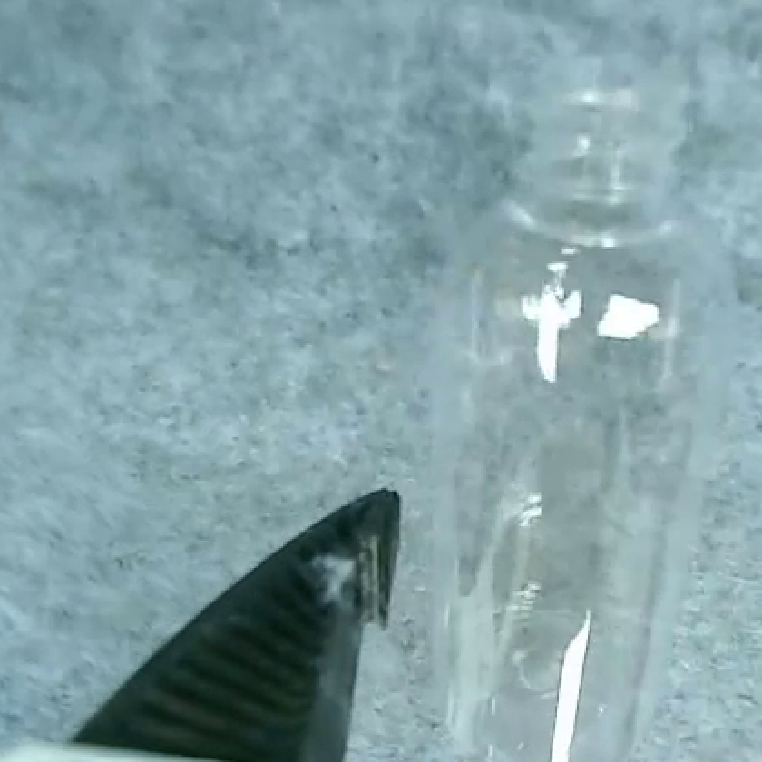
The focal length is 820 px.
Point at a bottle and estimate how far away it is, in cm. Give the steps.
Location: (579, 351)
Endpoints: (434, 402), (712, 443)
Apparent span = √((712 - 434)² + (443 - 402)²) = 281 px
Real span ≈ 5.0 cm
Depth = focal length × real span / apparent span = 820 × 5.0 / 281 = 14.6 cm
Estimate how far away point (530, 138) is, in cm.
12.0
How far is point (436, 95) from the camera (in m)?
0.119
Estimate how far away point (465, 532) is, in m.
0.161
